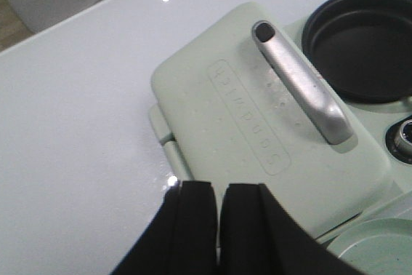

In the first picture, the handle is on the right.
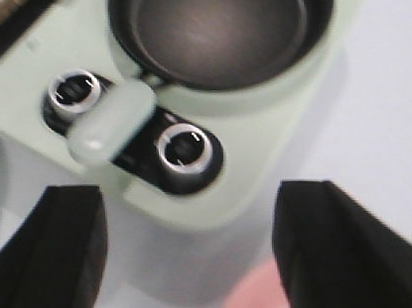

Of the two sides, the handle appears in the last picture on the left.
